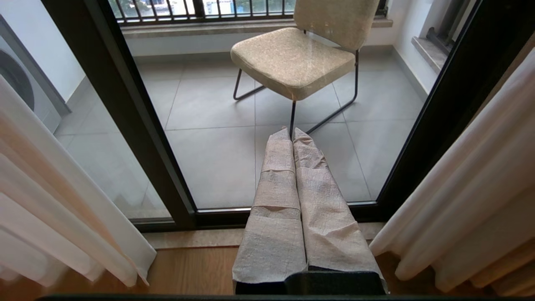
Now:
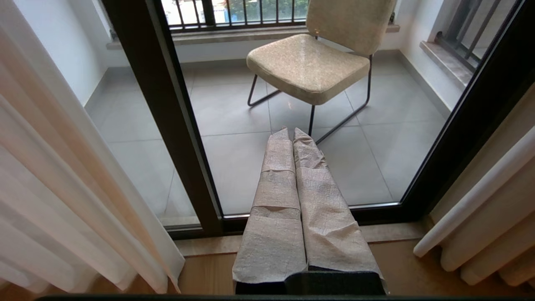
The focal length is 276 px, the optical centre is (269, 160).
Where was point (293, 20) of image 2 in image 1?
[284, 13]
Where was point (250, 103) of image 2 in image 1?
[236, 96]
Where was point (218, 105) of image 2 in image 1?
[205, 98]
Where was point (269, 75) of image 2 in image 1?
[251, 69]
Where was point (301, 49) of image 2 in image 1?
[287, 42]
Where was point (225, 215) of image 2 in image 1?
[198, 209]
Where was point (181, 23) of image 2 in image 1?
[170, 14]
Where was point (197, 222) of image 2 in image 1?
[169, 216]
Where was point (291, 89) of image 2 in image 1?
[272, 84]
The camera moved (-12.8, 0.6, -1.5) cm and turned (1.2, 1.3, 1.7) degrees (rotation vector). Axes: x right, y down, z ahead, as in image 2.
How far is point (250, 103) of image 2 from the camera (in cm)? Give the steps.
Same point in image 1: (236, 96)
Lens distortion: small
Corrected for the turn = (236, 96) rotated by (-1.2, -1.3, -1.7) degrees = (228, 103)
Shift in x = 228 - 250 = -22 px
Pixels from centre = 228 - 269 = -41 px
Depth = (focal length * move right - pixels from centre * move ahead) / shift = (276 * (-12.8) - (-41) * (-1.5)) / (-22) = (-3532.8 - 61.5) / (-22) = -3594.3 / (-22) = 163.4 cm
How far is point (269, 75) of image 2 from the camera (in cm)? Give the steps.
Same point in image 1: (251, 69)
Lens distortion: small
Corrected for the turn = (251, 69) rotated by (-1.2, -1.3, -1.7) degrees = (242, 76)
Shift in x = 242 - 269 = -27 px
Pixels from centre = 242 - 269 = -27 px
Depth = (focal length * move right - pixels from centre * move ahead) / shift = (276 * (-12.8) - (-27) * (-1.5)) / (-27) = (-3532.8 - 40.5) / (-27) = -3573.3 / (-27) = 132.3 cm
